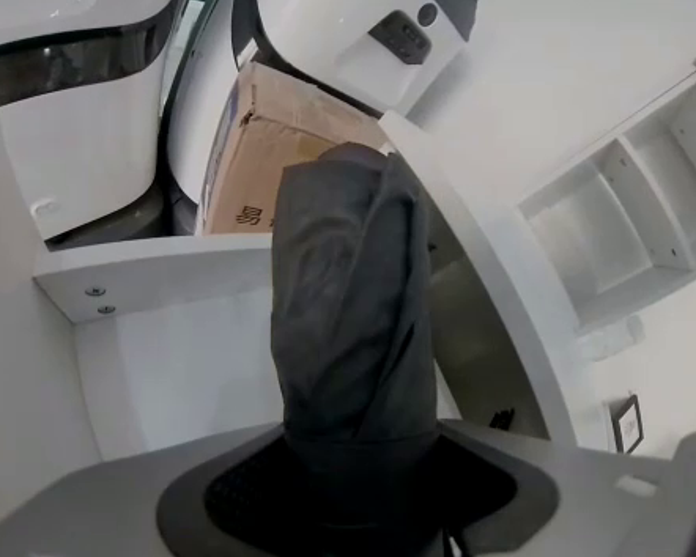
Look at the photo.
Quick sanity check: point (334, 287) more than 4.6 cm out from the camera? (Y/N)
Y
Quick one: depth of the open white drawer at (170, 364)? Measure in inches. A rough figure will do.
7 in
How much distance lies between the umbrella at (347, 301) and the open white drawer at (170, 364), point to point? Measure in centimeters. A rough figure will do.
19 cm
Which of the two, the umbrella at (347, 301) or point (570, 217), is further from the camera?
point (570, 217)
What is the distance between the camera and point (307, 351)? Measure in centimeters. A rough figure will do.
9 cm
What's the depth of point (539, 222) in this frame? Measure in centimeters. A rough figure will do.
52 cm
